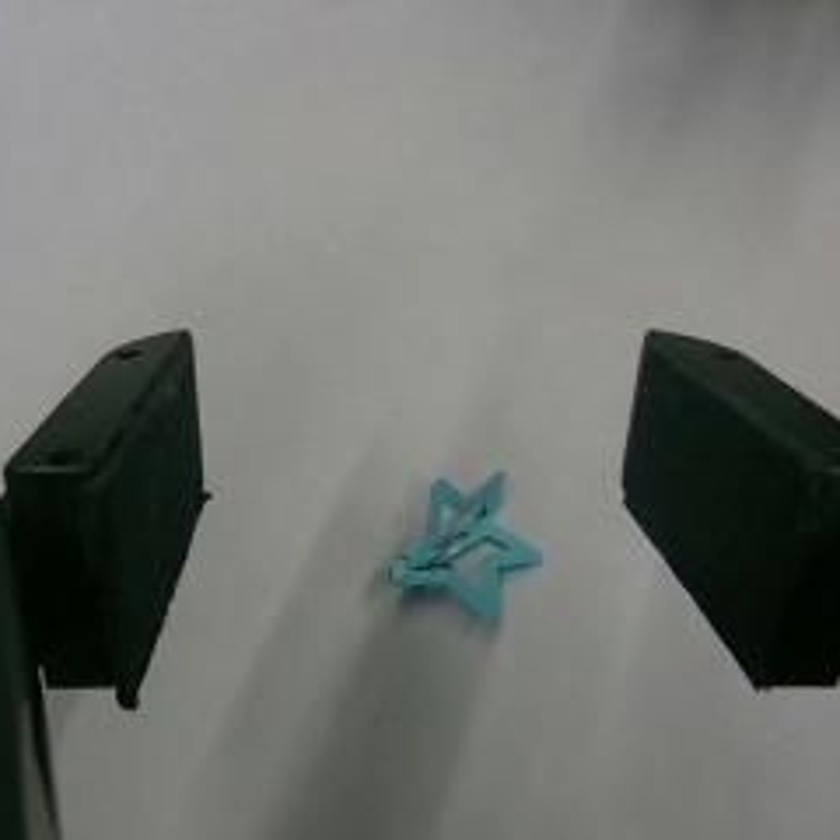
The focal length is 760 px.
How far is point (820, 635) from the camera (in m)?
0.076
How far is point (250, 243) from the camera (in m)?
0.168
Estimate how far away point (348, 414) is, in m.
0.149
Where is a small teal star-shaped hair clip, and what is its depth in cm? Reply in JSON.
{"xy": [425, 565], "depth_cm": 13.2}
